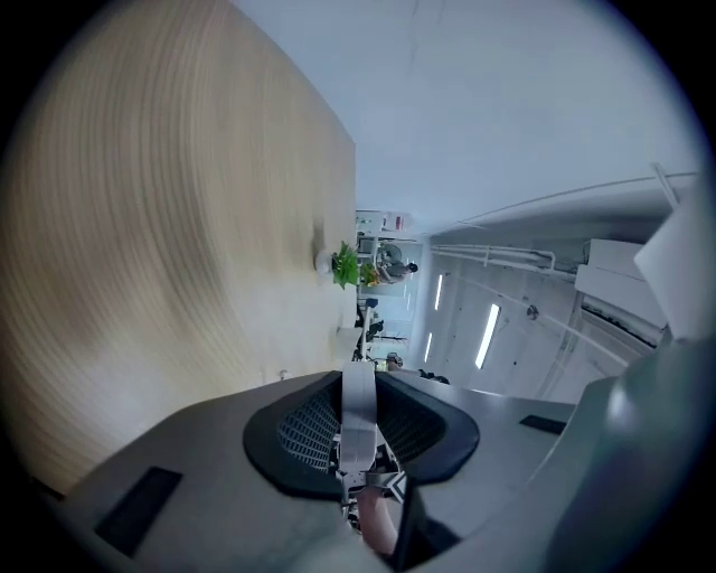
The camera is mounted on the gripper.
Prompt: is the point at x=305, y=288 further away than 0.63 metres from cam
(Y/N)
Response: N

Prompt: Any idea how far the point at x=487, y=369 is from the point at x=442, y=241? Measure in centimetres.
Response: That's roughly 396.2 centimetres.

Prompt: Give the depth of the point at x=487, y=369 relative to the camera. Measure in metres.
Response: 3.326 metres.

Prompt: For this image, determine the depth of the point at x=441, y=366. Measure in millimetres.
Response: 5484 millimetres, roughly.

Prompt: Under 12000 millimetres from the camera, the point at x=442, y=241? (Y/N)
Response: Y

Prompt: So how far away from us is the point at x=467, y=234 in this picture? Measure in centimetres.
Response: Somewhere near 396.1 centimetres.

